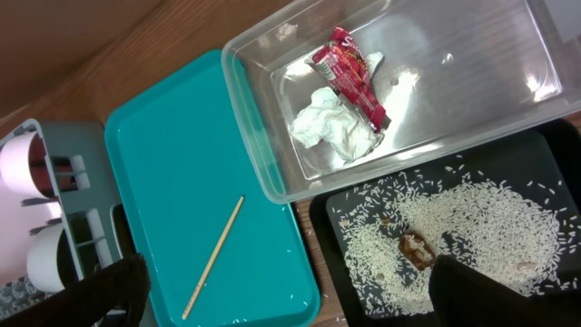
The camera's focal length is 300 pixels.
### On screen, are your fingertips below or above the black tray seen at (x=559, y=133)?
Below.

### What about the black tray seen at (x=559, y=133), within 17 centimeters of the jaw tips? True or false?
False.

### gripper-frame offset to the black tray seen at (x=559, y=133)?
26.7 centimeters to the right / 2.2 centimeters down / 20.4 centimeters forward.

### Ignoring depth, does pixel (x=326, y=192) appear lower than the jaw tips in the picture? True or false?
False.

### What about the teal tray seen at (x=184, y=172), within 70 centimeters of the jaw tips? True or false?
True.

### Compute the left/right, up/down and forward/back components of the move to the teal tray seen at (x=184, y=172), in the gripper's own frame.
16.9 centimeters to the left / 14.1 centimeters down / 35.3 centimeters forward.

